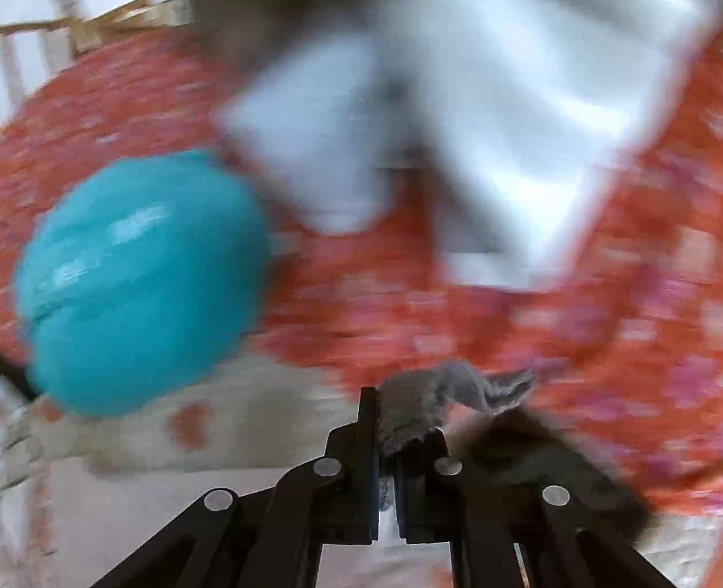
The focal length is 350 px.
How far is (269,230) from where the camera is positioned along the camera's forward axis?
34.9 cm

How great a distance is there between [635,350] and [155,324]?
1.233ft

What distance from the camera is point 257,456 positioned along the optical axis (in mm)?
275

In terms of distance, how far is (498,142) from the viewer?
0.130 m

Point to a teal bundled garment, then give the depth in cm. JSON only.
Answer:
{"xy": [140, 283], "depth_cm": 27.6}

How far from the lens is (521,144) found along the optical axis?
129 mm

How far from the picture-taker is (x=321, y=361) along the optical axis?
1.072ft

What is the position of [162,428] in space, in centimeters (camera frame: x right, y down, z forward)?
(-21.2, 14.0, 30.7)

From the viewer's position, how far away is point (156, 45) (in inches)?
12.53

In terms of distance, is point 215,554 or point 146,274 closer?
point 215,554

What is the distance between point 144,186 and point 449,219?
0.972 feet

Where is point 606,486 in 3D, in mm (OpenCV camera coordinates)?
(172, 136, 174)

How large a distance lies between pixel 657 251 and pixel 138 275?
0.386 m

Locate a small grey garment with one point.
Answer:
(441, 391)

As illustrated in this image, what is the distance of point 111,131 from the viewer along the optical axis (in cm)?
34.1

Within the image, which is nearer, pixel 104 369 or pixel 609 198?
pixel 609 198

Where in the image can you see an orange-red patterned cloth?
(669,369)

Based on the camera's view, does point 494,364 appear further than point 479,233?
Yes

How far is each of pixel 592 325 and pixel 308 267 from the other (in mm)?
271

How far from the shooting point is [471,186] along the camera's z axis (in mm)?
141
